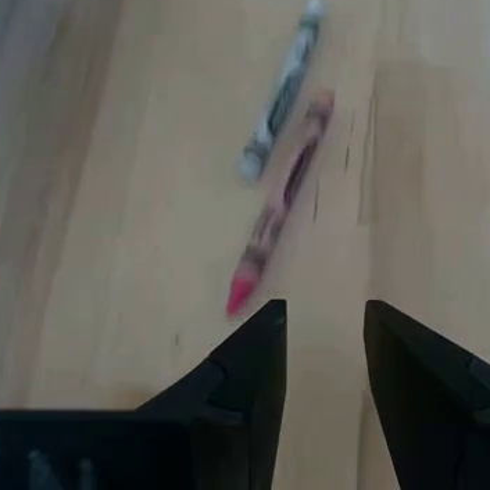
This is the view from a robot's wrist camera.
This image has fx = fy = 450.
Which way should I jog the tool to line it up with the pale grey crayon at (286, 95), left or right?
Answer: left
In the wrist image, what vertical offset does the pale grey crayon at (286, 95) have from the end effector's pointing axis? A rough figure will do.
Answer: 50 millimetres up
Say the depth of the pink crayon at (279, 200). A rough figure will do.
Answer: 169 millimetres
